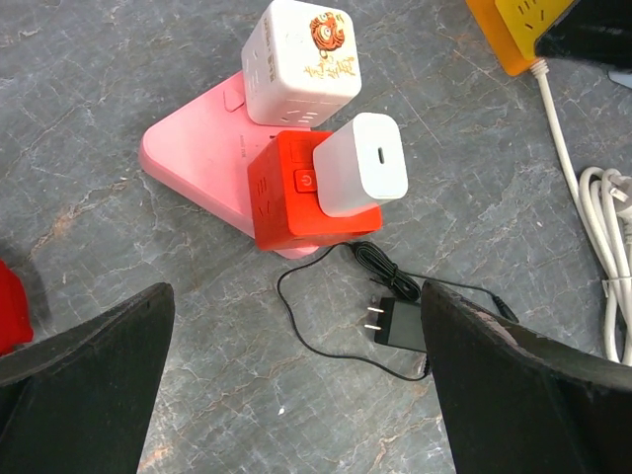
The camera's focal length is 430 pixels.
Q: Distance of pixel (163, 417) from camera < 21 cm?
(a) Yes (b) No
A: (b) No
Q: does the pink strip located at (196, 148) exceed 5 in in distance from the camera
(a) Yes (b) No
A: (a) Yes
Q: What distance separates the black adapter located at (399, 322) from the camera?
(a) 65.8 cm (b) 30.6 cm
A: (b) 30.6 cm
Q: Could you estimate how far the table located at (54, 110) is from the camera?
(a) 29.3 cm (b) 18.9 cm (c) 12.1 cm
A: (a) 29.3 cm
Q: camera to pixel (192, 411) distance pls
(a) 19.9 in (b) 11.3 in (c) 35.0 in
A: (b) 11.3 in
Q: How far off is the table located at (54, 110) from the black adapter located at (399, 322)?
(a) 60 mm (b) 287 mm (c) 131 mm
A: (b) 287 mm
